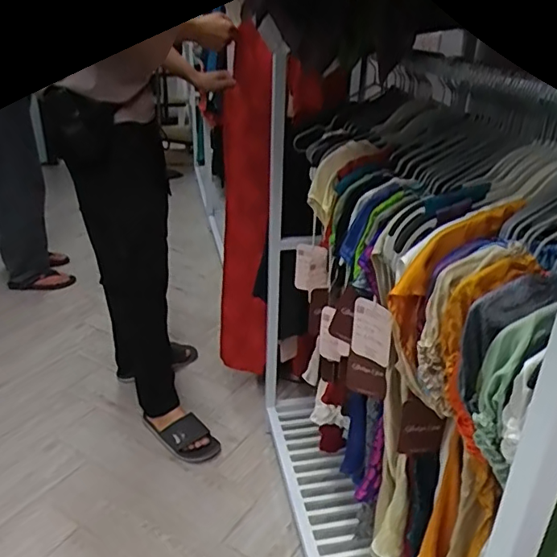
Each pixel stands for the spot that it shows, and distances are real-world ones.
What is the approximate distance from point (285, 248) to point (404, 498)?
65.1 cm

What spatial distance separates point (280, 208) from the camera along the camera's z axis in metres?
1.256

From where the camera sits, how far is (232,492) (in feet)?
4.352

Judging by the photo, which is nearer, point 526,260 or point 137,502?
point 526,260

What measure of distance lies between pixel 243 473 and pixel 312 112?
0.916 metres

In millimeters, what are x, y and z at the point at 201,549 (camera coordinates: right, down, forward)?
(-170, 598, 1180)

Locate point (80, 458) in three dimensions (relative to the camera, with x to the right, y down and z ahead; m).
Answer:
(-0.512, 0.464, 1.378)

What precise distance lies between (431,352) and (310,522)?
77.5cm

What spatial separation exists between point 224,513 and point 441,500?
27.31 inches

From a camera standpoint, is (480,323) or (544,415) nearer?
(544,415)

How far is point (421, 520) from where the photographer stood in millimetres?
780

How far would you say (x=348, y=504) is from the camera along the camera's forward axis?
1216 millimetres

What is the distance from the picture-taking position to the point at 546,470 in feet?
1.186

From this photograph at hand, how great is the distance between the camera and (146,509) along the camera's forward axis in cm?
126.5

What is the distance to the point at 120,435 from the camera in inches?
57.13

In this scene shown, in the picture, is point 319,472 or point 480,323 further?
point 319,472

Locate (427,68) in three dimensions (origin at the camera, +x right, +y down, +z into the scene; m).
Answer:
(0.260, -0.368, 0.934)

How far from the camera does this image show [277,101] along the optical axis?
46.24 inches

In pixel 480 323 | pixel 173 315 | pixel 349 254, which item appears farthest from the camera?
pixel 173 315

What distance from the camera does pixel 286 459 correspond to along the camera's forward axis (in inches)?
52.10

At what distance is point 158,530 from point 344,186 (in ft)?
2.933

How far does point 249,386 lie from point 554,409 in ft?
4.735

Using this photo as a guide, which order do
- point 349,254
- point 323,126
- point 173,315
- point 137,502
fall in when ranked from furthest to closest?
1. point 173,315
2. point 137,502
3. point 323,126
4. point 349,254
